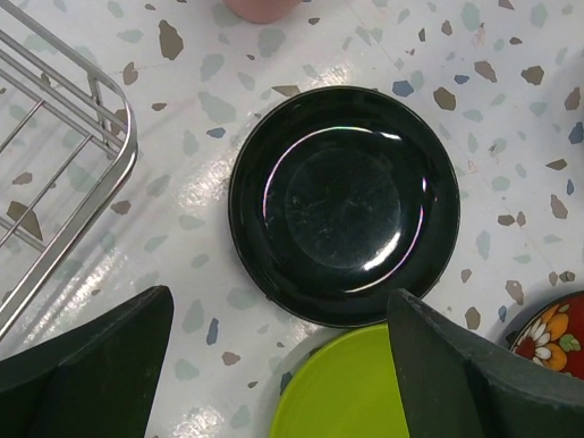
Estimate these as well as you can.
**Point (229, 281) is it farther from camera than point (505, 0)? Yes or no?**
No.

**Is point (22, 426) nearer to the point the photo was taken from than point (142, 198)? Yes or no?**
Yes.

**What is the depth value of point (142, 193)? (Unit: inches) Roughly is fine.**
Point (142, 193) is at a depth of 11 inches.

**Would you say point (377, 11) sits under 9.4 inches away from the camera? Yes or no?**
No.

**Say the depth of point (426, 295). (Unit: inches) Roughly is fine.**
From the lens, point (426, 295) is about 12 inches away.

